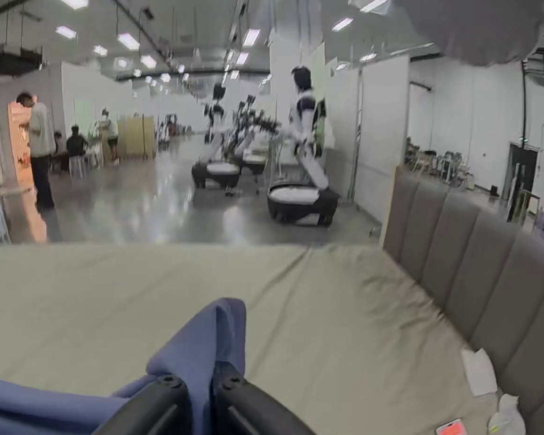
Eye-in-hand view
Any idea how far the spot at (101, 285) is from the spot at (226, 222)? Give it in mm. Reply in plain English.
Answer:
The segment joining the spot at (101, 285) and the spot at (226, 222) has a length of 2024 mm.
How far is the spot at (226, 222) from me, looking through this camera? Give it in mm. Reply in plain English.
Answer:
From the viewpoint of this photo, the spot at (226, 222) is 2745 mm away.
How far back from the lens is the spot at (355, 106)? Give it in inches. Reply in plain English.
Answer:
The spot at (355, 106) lies at roughly 130.8 in from the camera.
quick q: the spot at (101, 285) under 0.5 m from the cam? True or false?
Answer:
False
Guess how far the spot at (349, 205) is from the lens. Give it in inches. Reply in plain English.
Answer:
The spot at (349, 205) lies at roughly 144.2 in from the camera.
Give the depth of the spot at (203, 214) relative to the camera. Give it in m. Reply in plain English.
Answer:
The estimated depth of the spot at (203, 214) from the camera is 2.947 m.
